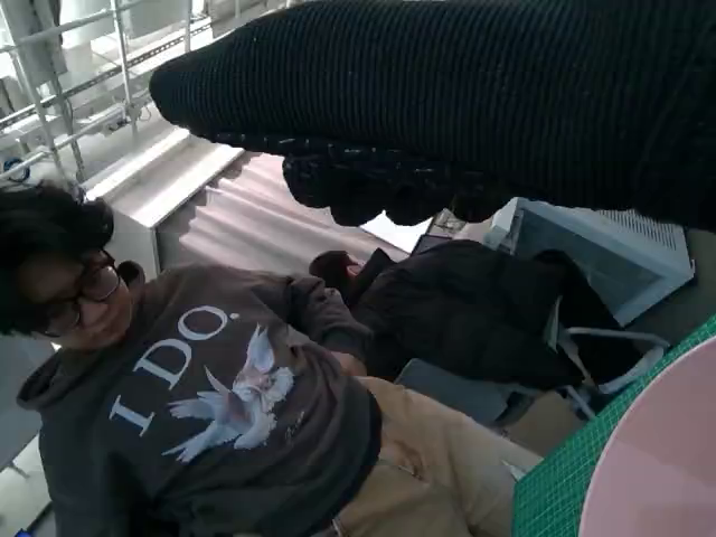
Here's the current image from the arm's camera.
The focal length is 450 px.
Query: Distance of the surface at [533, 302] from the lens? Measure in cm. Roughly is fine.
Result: Roughly 124 centimeters
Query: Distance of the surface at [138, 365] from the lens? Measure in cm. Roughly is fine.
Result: Roughly 60 centimeters
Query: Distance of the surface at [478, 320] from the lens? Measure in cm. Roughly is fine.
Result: Roughly 121 centimeters
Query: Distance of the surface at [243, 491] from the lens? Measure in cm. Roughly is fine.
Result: Roughly 57 centimeters
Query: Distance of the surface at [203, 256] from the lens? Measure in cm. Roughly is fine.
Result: Roughly 324 centimeters
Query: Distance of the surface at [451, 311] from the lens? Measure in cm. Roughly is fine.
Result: Roughly 124 centimeters
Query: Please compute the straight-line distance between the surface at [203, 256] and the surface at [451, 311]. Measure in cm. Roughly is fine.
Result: Roughly 243 centimeters
